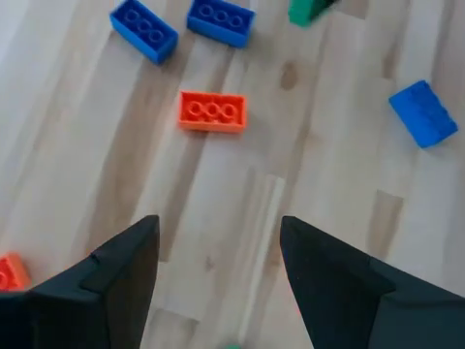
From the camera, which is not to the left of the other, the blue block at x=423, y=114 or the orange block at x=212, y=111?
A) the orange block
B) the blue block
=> B)
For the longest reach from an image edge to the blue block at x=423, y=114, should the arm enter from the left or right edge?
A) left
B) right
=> A)
